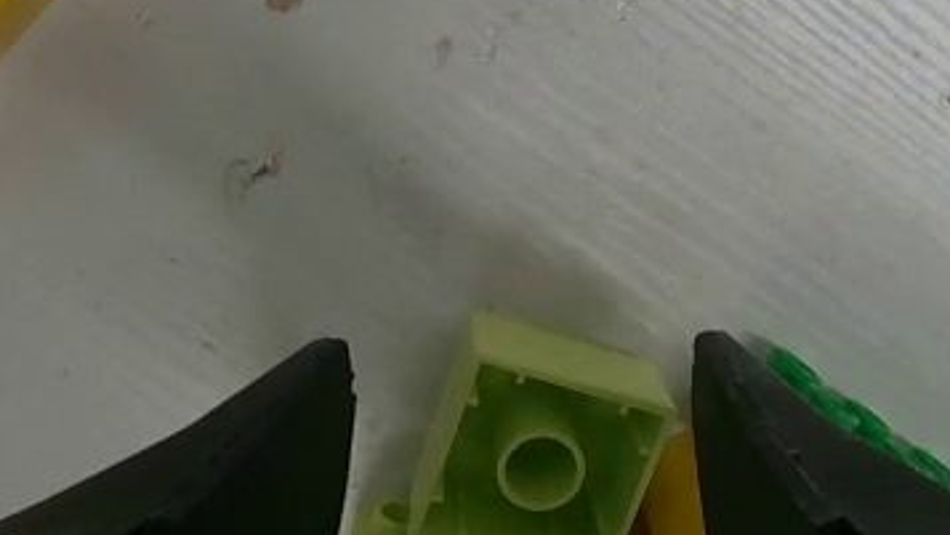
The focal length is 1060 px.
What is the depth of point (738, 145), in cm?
16.9
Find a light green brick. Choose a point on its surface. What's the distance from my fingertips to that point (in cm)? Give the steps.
Where the fingertips would meet: at (521, 359), depth ≈ 14.9 cm
Light green brick: at (549, 427), depth ≈ 15.0 cm
Forward = object depth − fingertip depth = 15.0 − 14.9 = 0.1 cm
Right of the fingertips ≈ 0.4 cm
Down from the fingertips ≈ 1.0 cm
Total distance = √(forward² + right² + down²) = √(0.1² + 0.4² + 1.0²) = 1.1 cm
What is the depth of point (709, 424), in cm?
13.1
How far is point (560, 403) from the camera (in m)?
0.154
